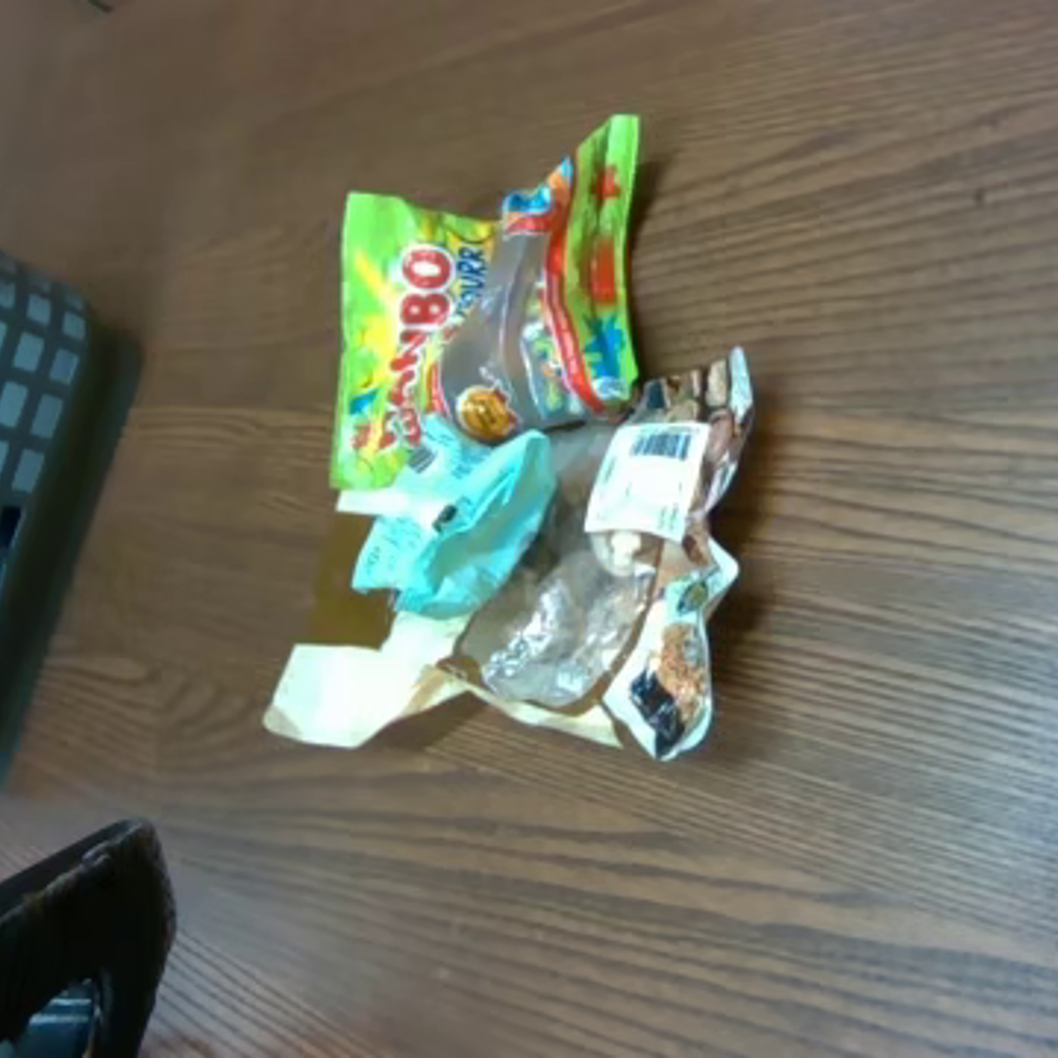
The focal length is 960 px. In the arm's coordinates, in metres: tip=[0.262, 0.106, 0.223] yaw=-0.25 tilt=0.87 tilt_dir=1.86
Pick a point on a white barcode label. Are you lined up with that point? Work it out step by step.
White barcode label: pixel (642, 486)
Where the gripper would land, going straight down: (1031, 831)
Offset right in the picture ≈ -0.116 m
Offset up in the picture ≈ 0.120 m
Picture right, in the arm's axes = (cos(yaw), sin(yaw)) = (cos(-0.25), sin(-0.25)) = (0.969, -0.247)
Picture up, in the arm's axes = (-sin(yaw), cos(yaw)) = (0.247, 0.969)
Move = offset right * picture right + offset up * picture up = -0.116 * (0.969, -0.247) + 0.120 * (0.247, 0.969) = (-0.083, 0.145) m
New position = tip + move = (0.262, 0.106) + (-0.083, 0.145) = (0.179, 0.251) m
Distance to move = sqrt((-0.083)^2 + 0.145^2) = 0.167 m
Lined up (within 0.02 m)? 0.167 >= 0.02, so no
